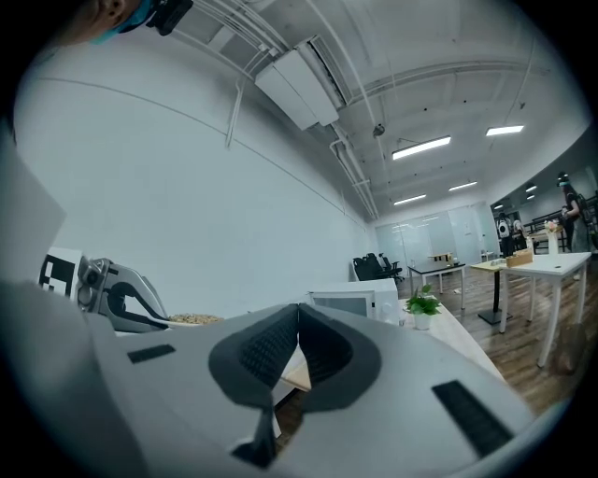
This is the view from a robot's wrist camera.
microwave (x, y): <348, 302>
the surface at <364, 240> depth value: 4426 millimetres
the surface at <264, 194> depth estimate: 1121 millimetres
